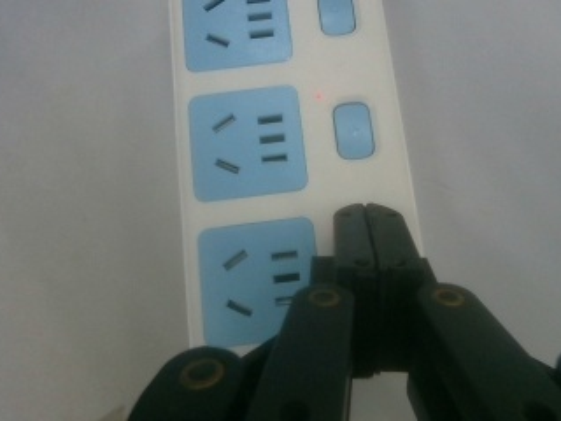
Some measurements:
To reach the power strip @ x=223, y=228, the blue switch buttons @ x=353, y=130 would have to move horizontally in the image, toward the left.
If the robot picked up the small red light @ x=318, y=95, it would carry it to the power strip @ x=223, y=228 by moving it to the left in the frame.
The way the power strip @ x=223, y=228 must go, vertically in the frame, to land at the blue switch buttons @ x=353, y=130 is up.
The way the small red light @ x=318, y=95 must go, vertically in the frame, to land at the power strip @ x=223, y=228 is down.
